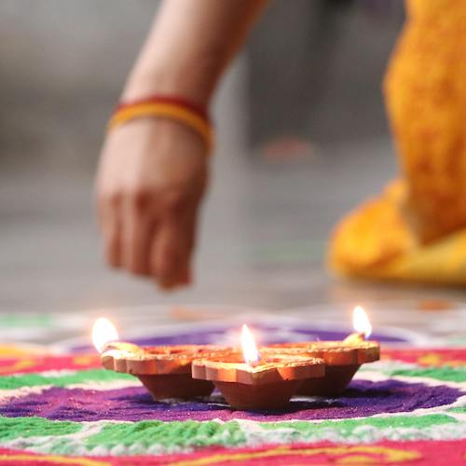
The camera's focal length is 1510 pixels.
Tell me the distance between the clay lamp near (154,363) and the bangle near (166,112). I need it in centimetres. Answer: About 30.0 centimetres.
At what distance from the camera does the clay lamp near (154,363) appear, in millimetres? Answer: Roughly 751 millimetres.
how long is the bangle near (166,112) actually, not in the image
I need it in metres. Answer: It comes to about 0.064 metres.
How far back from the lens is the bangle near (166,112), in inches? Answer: Close to 39.9 inches.
